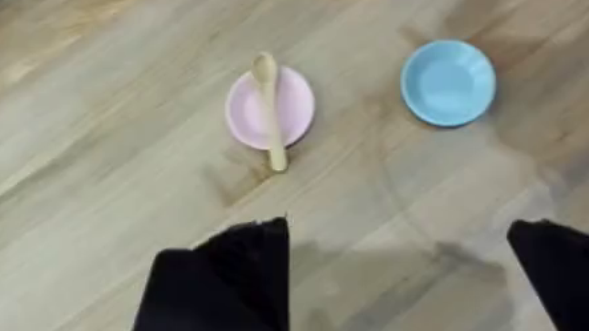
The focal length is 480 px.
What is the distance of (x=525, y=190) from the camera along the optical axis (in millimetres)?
408

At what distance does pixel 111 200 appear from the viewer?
43.6 cm

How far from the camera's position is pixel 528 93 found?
0.43 meters

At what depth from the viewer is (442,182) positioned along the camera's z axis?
416 millimetres

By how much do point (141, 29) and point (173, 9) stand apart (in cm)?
3.6

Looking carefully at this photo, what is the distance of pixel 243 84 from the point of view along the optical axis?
0.44m

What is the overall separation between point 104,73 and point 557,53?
16.36 inches

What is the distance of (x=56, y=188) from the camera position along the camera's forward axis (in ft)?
1.45

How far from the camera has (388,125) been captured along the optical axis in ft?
1.42

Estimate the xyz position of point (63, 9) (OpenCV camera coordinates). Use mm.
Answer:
(-230, -154, 490)

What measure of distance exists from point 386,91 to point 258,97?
115 millimetres

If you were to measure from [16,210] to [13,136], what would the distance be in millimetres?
73

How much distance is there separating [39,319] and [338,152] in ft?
0.98

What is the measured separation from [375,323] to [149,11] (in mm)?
360

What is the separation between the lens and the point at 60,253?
1.400 feet

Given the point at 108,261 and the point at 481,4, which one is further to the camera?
the point at 481,4

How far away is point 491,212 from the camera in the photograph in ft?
1.33

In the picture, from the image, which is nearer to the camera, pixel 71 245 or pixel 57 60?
pixel 71 245

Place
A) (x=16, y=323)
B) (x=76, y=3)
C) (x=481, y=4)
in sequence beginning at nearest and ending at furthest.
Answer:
(x=16, y=323), (x=481, y=4), (x=76, y=3)

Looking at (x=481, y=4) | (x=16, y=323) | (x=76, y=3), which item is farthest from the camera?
(x=76, y=3)

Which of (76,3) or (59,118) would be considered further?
(76,3)

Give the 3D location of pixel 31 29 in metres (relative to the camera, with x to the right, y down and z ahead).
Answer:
(-0.261, -0.134, 0.487)

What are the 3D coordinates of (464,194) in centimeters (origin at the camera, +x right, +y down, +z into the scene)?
(14.5, 2.5, 41.2)
